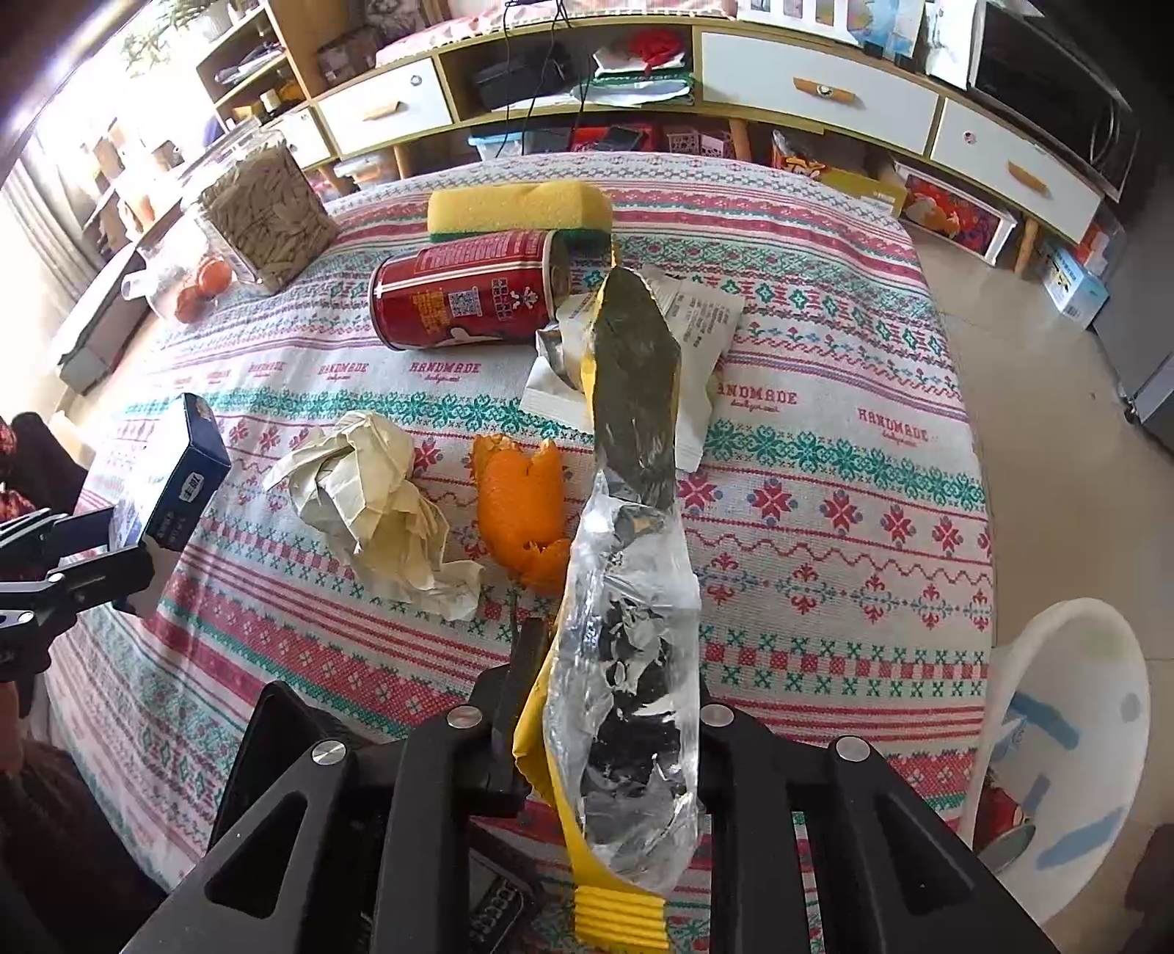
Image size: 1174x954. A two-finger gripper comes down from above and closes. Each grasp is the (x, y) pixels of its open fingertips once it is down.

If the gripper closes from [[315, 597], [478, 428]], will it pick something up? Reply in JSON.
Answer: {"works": true}

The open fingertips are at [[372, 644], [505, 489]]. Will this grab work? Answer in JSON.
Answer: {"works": false, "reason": "slips"}

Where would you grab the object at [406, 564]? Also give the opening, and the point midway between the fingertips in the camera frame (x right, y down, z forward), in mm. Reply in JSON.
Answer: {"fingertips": [[309, 550], [448, 464]], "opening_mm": 62, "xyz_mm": [-74, -3, 142]}

